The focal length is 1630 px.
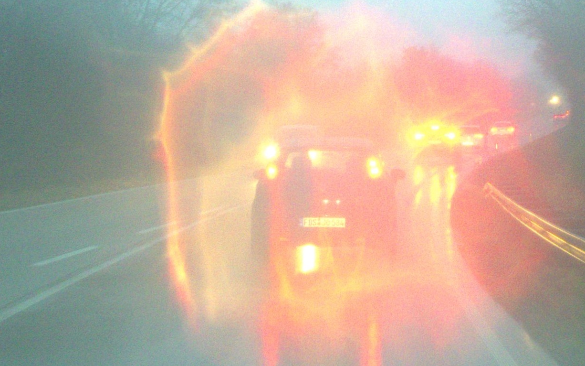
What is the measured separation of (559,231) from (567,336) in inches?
48.6

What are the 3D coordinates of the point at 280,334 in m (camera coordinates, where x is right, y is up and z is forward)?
(-0.12, -1.57, 17.19)

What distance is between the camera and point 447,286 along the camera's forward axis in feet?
51.5

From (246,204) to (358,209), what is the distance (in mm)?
1188

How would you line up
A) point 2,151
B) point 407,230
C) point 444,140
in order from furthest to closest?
point 444,140
point 2,151
point 407,230

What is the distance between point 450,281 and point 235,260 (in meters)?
2.51

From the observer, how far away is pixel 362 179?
56.9 ft

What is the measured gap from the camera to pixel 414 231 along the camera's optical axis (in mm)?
17141

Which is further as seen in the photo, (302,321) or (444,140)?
(444,140)

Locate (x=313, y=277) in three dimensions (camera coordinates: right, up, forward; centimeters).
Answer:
(22, -99, 1739)

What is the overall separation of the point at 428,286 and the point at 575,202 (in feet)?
13.8

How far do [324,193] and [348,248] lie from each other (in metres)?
0.63

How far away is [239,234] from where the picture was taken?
684 inches

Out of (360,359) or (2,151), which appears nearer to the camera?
(360,359)

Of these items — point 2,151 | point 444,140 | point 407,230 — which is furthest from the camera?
point 444,140

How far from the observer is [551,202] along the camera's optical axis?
43.7 feet

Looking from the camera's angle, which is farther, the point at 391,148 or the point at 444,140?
the point at 444,140

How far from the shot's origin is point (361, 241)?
17.3 metres

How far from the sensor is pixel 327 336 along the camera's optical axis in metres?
17.3

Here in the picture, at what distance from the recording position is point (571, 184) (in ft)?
43.9

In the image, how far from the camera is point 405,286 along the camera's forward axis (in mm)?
17306

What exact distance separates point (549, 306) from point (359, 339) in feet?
13.6

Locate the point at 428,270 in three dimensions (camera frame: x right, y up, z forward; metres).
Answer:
(1.44, -0.91, 17.24)
